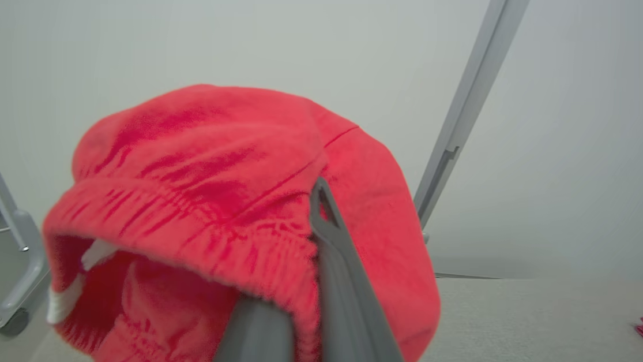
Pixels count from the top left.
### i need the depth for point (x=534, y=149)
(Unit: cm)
approx. 64.1 cm

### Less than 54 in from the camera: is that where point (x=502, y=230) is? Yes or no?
yes

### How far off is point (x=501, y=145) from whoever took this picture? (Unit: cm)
approx. 63.1 cm

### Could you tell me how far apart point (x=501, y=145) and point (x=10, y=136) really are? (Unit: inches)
approx. 41.5 in

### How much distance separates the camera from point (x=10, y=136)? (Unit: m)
approx. 0.532 m

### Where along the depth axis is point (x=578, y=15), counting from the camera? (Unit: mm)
approx. 490 mm

